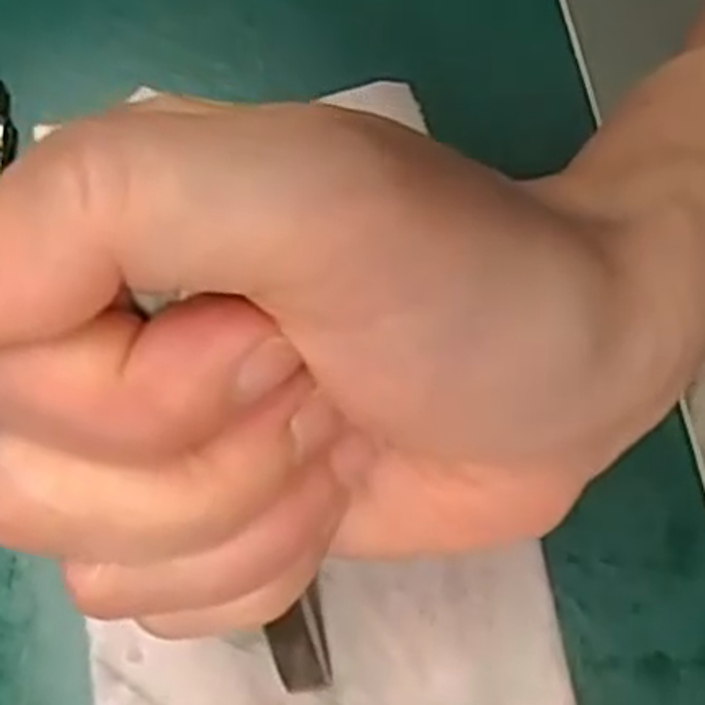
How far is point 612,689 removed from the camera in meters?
0.206

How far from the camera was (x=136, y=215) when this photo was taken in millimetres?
103

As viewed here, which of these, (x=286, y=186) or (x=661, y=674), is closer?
(x=286, y=186)

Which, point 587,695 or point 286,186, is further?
point 587,695

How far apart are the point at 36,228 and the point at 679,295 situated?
8.6 centimetres

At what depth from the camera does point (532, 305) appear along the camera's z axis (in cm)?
12.0

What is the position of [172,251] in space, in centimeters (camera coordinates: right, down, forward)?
(-1.8, -1.0, 10.5)

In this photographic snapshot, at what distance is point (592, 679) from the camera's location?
0.206 m

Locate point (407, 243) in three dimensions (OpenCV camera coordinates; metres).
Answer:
(0.006, -0.012, 0.111)

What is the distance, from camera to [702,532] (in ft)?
0.691

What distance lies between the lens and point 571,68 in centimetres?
23.1

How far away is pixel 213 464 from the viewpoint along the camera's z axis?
0.125m

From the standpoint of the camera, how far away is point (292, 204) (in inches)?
4.21

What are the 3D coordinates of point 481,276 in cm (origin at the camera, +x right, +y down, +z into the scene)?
(1.4, -0.9, 11.6)

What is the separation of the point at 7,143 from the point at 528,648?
5.65 inches

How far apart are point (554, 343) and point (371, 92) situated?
0.349ft

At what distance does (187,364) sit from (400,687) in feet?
0.344

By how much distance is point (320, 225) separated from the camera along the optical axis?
0.108 m

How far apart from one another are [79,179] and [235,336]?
0.026 metres
